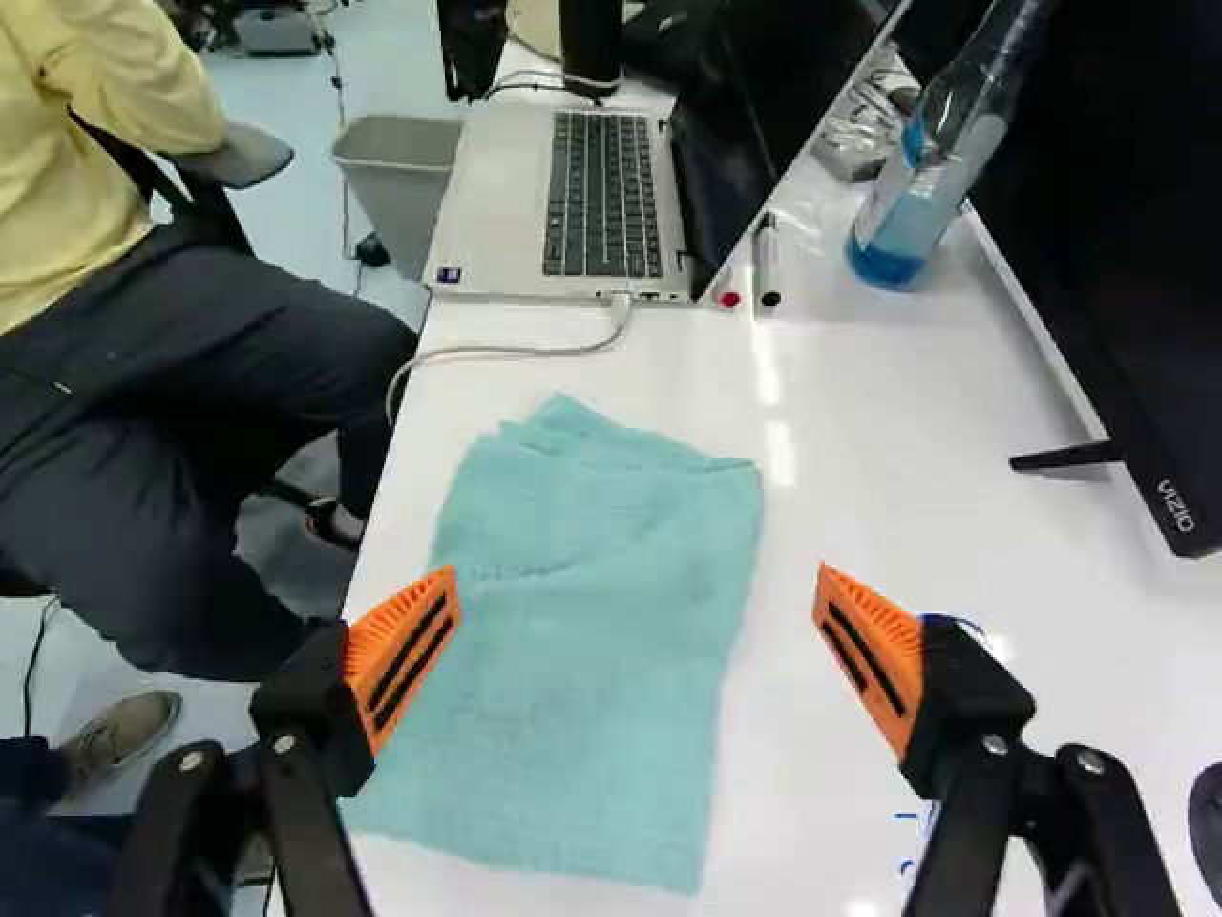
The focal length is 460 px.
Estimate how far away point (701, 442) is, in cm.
32.7
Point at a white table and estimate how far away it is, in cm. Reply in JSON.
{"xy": [957, 440], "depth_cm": 34.5}
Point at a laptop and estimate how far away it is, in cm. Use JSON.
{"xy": [602, 201], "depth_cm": 43.7}
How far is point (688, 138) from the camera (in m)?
0.46
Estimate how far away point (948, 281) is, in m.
0.44
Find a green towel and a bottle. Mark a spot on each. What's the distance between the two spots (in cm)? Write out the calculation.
Green towel: at (575, 631), depth ≈ 22.9 cm
Bottle: at (917, 209), depth ≈ 36.9 cm
Difference in the image plane ≈ 39.5 cm
Depth difference = 36.9 - 22.9 = 14.0 cm
Straight-line distance = √(difference in the image plane² + depth difference²) = √(39.5² + 14.0²) = 41.9 cm
